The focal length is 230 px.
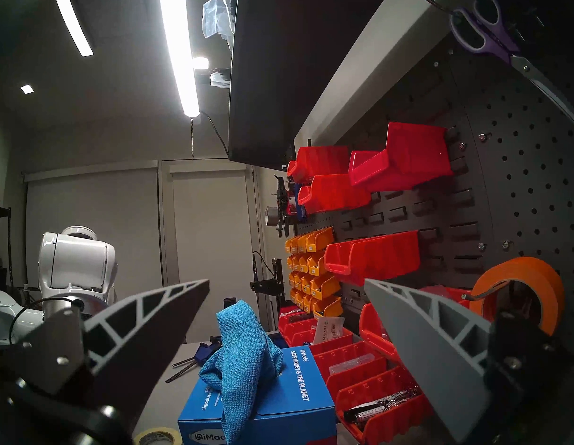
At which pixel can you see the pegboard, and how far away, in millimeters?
[512, 185], 245 millimeters

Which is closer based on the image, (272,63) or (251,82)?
(272,63)

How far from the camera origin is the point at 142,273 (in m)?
2.356

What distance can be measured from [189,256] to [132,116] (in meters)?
1.826

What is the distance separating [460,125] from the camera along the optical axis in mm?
311

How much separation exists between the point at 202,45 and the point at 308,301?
6.840 ft

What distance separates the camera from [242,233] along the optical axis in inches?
105.43

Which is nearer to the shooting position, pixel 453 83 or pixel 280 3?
pixel 453 83

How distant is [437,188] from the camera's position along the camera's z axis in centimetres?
36.9

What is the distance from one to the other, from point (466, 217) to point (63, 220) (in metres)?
3.358

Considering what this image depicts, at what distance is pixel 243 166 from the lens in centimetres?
272.8

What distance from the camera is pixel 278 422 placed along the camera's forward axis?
22.5 cm

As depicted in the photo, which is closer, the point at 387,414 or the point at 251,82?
the point at 387,414

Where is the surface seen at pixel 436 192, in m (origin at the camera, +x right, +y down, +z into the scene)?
(0.256, -0.051, 0.370)

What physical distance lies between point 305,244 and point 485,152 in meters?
0.596

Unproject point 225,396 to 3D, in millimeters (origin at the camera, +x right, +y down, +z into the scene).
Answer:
(-65, 186, 223)

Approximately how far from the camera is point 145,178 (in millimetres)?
2491

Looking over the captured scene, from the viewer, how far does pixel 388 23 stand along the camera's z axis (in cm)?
54.6
